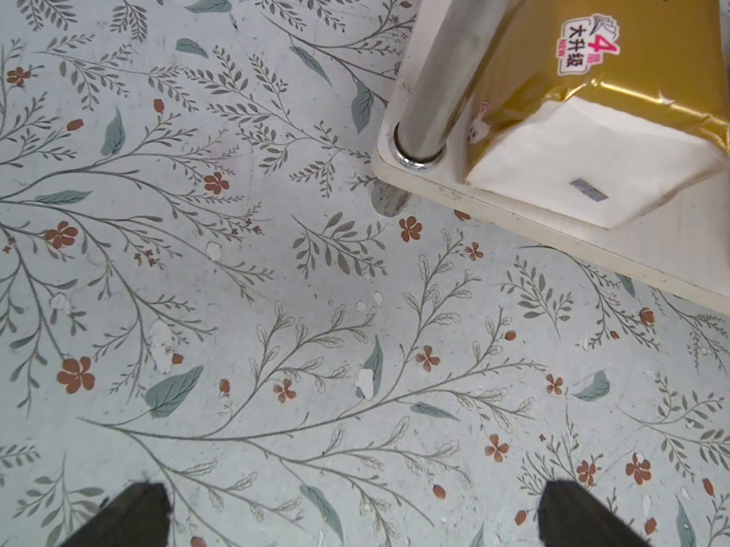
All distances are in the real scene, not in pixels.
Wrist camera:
**I want to know how far the point at (13, 60) is from the point at (521, 439). A rough figure will do.**
38 cm.

**What's the distance to the point at (521, 439) from the camera position? A rough figure will do.**
25 cm.

**Find the depth of the point at (490, 143). A rough figure will do.**
18 cm.

**Is the point at (489, 164) set back farther from the camera than the point at (13, 60)?**
No.

**Could you estimate how far the point at (595, 441) is from the camera? A rough figure will do.**
25 cm.

**depth from camera for the point at (151, 119)
A rough figure will do.**
26 cm.

**What depth does the camera see the point at (712, 232) at? A rough figure will do.**
23 cm.

